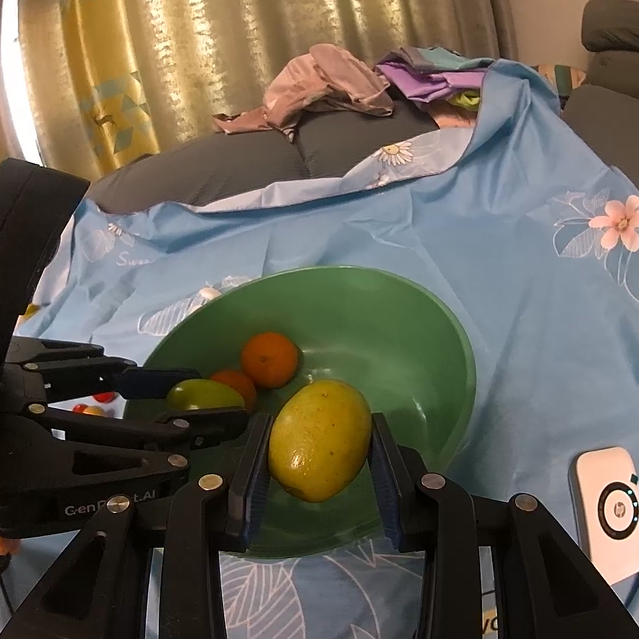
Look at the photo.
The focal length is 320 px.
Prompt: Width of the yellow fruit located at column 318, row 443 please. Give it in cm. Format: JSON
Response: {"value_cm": 3.2}

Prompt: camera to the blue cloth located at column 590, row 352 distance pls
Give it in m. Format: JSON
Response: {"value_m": 0.222}

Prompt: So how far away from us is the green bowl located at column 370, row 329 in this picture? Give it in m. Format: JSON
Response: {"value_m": 0.240}

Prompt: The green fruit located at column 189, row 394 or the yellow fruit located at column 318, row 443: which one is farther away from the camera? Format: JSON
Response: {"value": "green fruit"}

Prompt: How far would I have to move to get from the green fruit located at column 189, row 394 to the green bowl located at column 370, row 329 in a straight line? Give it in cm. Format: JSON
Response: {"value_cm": 14.0}

